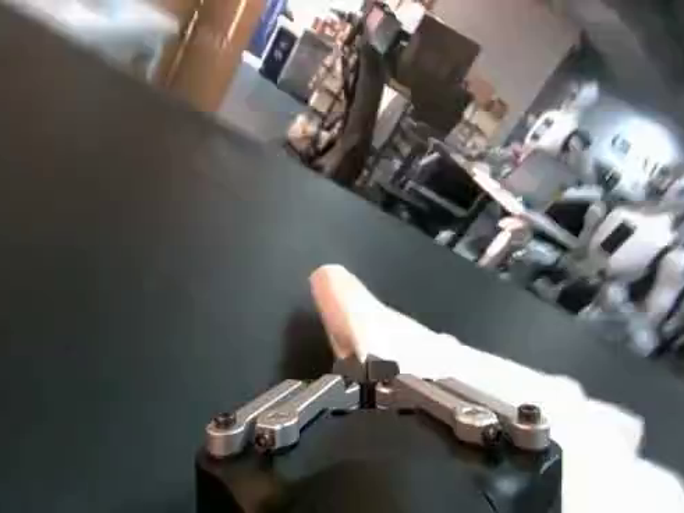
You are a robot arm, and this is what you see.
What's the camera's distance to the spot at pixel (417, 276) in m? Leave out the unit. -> 0.482
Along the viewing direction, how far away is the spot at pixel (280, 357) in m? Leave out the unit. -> 0.260
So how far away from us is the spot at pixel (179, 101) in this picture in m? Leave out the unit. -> 0.543
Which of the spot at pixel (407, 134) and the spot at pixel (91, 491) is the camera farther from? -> spot at pixel (407, 134)
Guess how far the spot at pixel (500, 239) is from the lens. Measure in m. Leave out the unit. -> 1.880
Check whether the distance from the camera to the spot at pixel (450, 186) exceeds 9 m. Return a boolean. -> false
